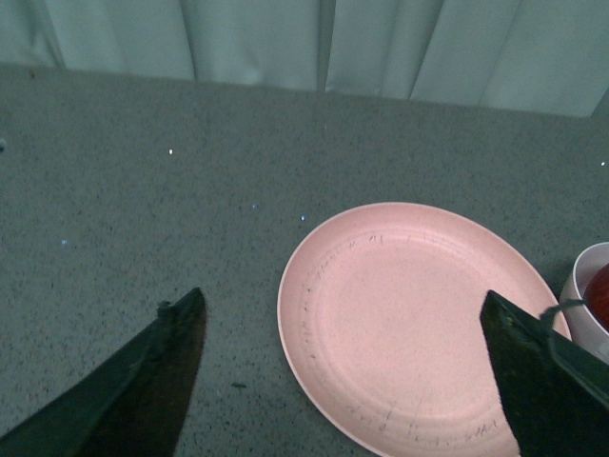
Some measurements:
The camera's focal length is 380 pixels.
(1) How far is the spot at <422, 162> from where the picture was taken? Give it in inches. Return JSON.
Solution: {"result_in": 18.2}
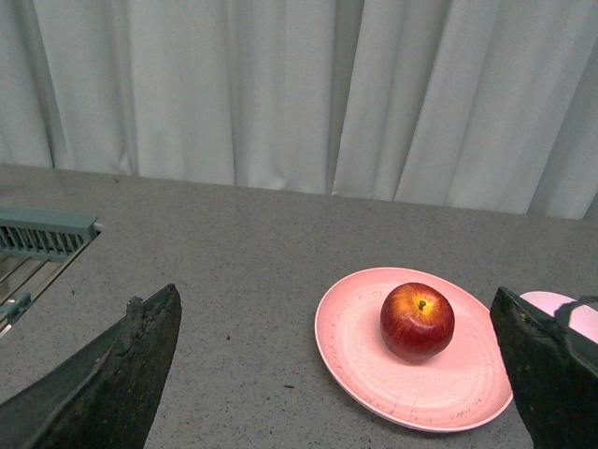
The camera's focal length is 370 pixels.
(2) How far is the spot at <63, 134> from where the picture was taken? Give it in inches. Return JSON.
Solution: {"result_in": 30.2}
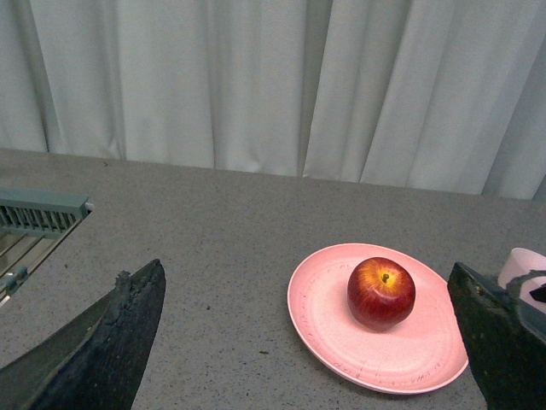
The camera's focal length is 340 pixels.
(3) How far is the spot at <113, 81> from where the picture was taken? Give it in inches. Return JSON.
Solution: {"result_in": 27.4}
